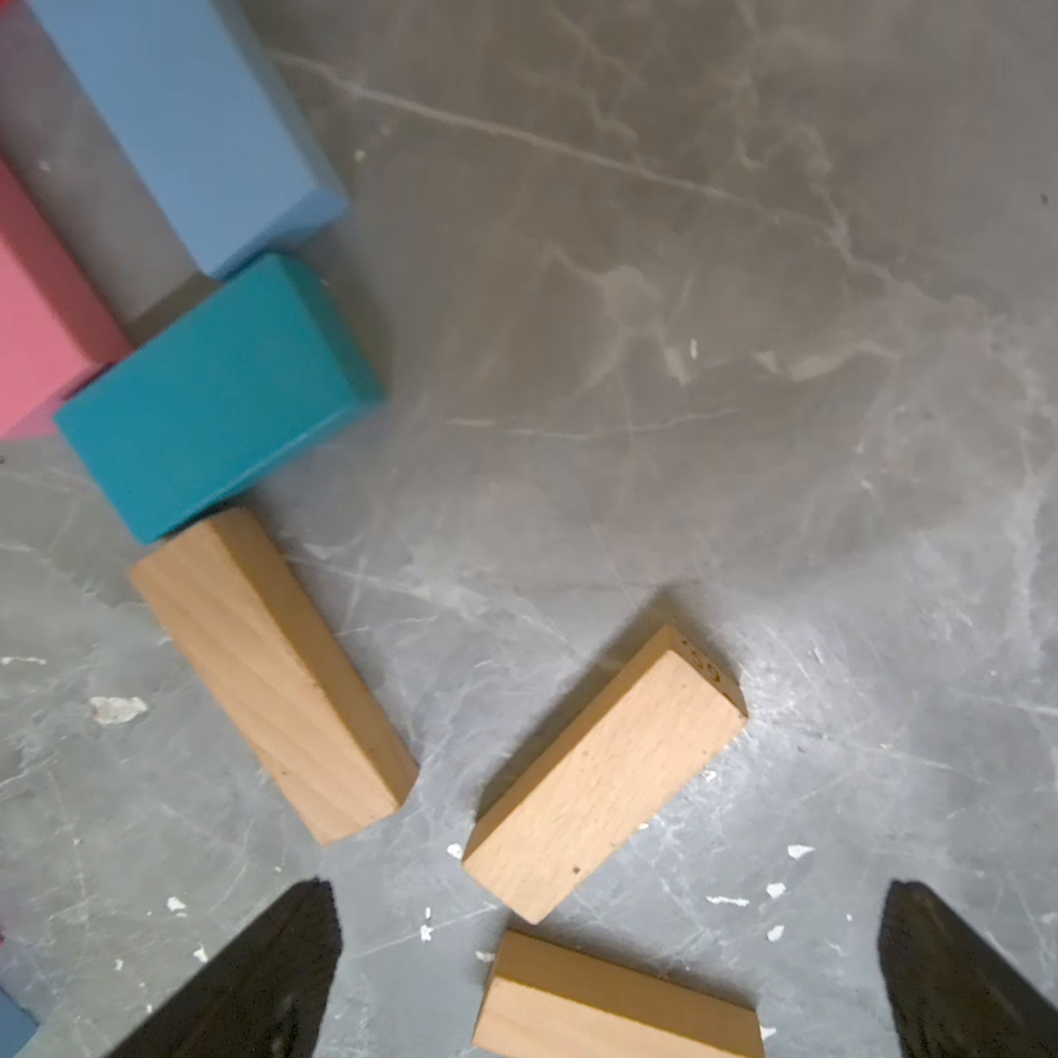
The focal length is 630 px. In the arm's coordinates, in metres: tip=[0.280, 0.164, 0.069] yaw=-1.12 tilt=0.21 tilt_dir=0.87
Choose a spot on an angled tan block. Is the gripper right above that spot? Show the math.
Angled tan block: pixel (604, 779)
Where the gripper would land: (616, 738)
Gap right in the image: about -0.003 m
Gap up in the image: about -0.010 m
Image right, in the arm's axes = (cos(yaw), sin(yaw)) = (cos(-1.12), sin(-1.12)) = (0.436, -0.900)
Image up, in the arm's axes = (-sin(yaw), cos(yaw)) = (0.900, 0.436)
Move = gap right * image right + gap up * image up = -0.003 * (0.436, -0.900) + (-0.010) * (0.900, 0.436) = (-0.010, -0.002) m
Target = tip + move = (0.280, 0.164) + (-0.010, -0.002) = (0.270, 0.162) m
Length of the move = sqrt((-0.010)^2 + (-0.002)^2) = 0.010 m
Lined up (within 0.02 m)? 0.010 < 0.02, so yes
